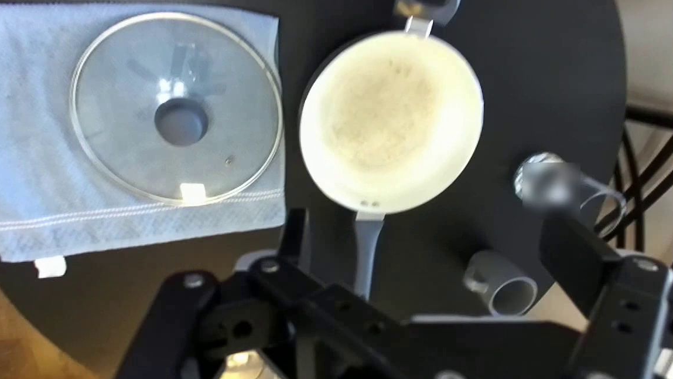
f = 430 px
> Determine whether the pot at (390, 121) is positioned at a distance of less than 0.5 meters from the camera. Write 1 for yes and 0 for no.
0
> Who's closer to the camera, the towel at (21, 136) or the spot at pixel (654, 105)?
towel at (21, 136)
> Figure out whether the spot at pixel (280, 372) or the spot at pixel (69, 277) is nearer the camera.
spot at pixel (280, 372)
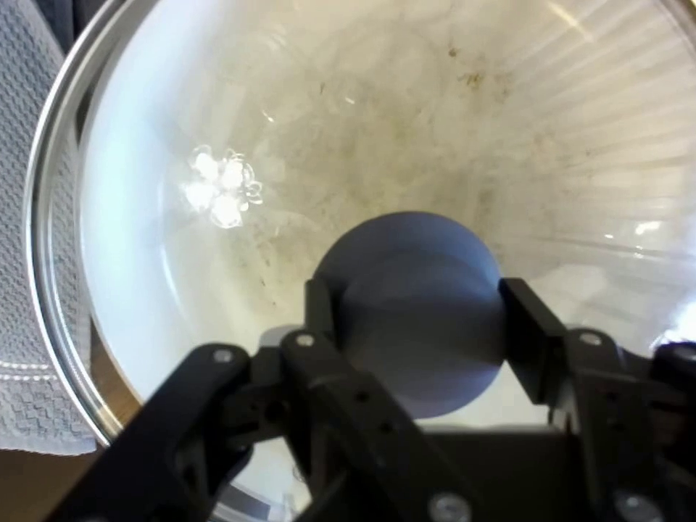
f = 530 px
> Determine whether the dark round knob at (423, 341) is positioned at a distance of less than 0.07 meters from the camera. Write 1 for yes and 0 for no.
0
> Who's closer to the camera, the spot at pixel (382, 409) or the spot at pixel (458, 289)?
spot at pixel (382, 409)
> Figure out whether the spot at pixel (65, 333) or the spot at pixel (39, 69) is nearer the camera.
spot at pixel (65, 333)
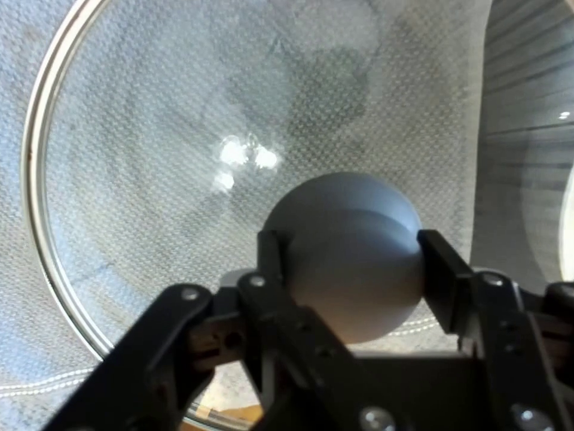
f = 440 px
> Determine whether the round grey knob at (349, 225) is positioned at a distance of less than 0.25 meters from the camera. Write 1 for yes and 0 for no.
1
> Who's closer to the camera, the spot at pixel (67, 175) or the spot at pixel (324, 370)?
spot at pixel (324, 370)
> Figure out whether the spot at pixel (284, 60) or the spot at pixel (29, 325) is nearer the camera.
spot at pixel (284, 60)
